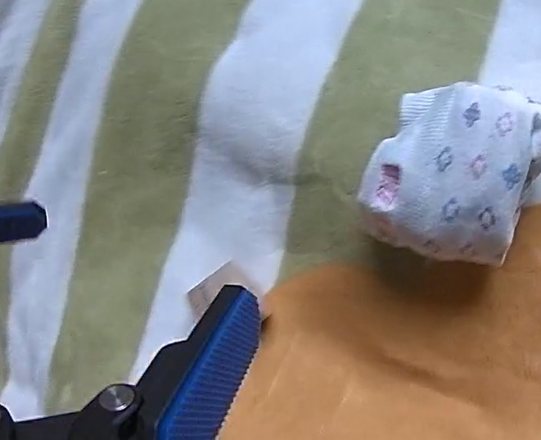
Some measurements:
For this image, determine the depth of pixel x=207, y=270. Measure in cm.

~25.5 centimetres.

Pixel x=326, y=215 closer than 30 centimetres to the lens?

Yes.

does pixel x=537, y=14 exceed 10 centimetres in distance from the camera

Yes.

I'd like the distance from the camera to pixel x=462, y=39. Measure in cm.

~20.5 centimetres.

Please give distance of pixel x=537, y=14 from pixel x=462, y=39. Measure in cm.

~3.9 centimetres.

